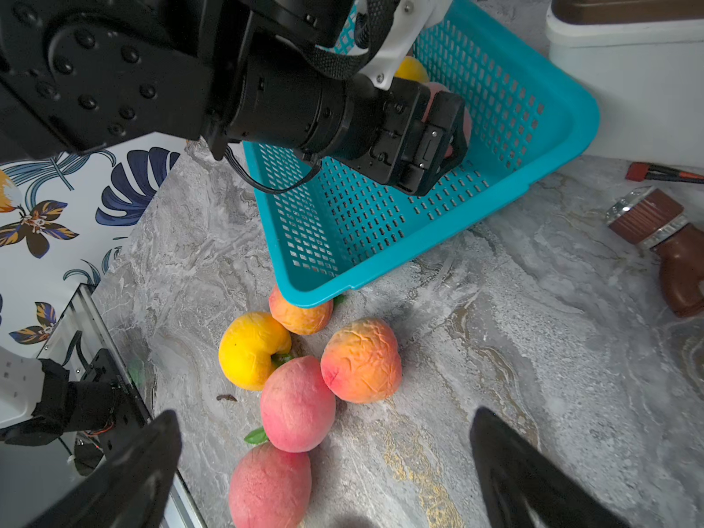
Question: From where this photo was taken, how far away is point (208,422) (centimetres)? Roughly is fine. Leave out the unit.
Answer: 37

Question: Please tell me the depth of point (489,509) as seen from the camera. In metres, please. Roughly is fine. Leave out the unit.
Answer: 0.09

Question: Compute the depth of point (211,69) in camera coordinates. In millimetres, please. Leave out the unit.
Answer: 130

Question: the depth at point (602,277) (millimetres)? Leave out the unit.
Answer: 263

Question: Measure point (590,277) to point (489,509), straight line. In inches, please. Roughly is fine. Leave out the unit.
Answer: 9

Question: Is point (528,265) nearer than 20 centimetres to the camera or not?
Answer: no

